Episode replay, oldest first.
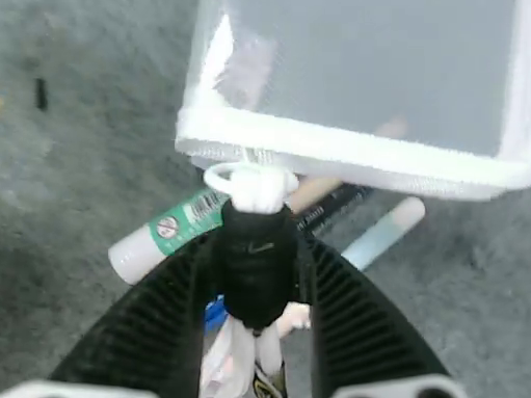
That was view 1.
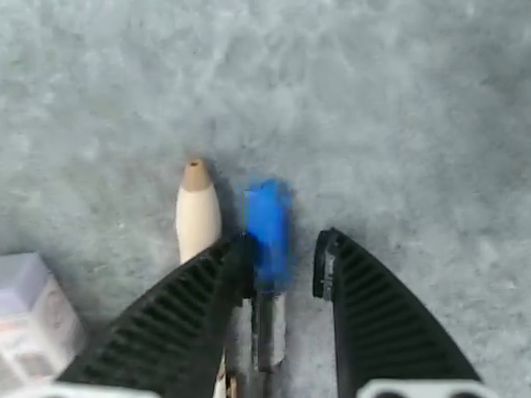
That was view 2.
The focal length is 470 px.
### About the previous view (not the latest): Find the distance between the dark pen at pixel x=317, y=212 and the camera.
Around 20.9 centimetres

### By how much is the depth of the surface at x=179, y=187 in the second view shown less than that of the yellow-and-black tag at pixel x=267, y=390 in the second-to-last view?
2.1 centimetres

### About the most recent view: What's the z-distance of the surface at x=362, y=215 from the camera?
Around 11.8 centimetres

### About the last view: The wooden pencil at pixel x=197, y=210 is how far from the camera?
Around 11.1 centimetres

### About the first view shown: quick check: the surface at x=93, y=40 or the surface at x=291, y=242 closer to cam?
The surface at x=291, y=242

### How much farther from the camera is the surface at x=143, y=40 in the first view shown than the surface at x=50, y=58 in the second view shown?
10.2 centimetres

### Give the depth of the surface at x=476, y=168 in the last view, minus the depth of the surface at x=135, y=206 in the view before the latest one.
-10.3 centimetres

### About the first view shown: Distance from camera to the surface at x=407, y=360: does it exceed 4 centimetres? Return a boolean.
True

